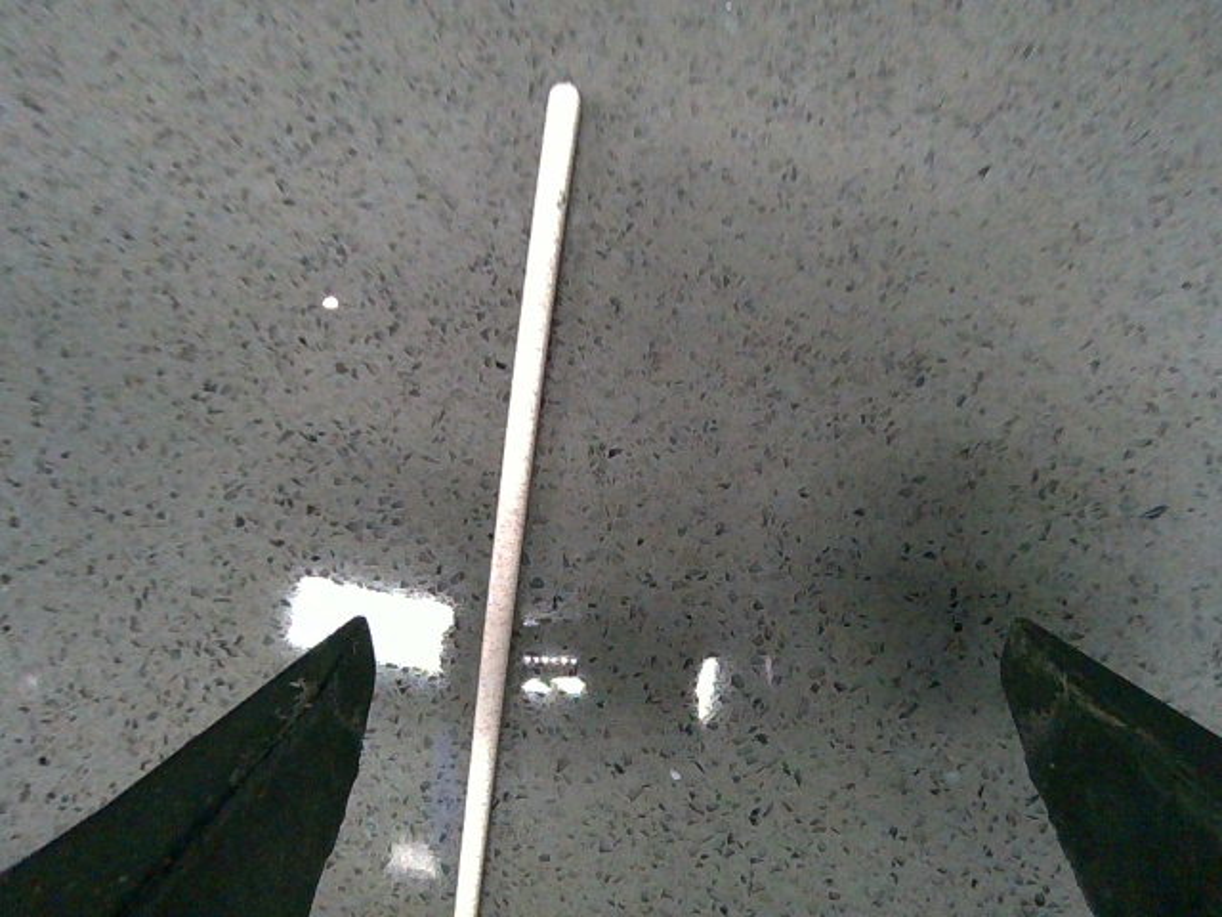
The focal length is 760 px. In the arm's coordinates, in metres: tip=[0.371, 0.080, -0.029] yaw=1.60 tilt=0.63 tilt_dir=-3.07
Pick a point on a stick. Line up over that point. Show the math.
Stick: pixel (562, 100)
Spot straight below the gripper: (652, 598)
Error right in the image ~ -0.024 m
Error up in the image ~ 0.117 m
Image right, in the arm's axes = (cos(yaw), sin(yaw)) = (cos(1.60), sin(1.60)) = (-0.029, 1.000)
Image up, in the arm's axes = (-sin(yaw), cos(yaw)) = (-1.000, -0.029)
Move = error right * image right + error up * image up = -0.024 * (-0.029, 1.000) + 0.117 * (-1.000, -0.029) = (-0.116, -0.027) m
Goal = tip + move = (0.371, 0.080) + (-0.116, -0.027) = (0.255, 0.053) m
Distance to move = sqrt((-0.116)**2 + (-0.027)**2) = 0.119 m
Lined up to begin with (within 0.02 m)? 0.119 >= 0.02, so no
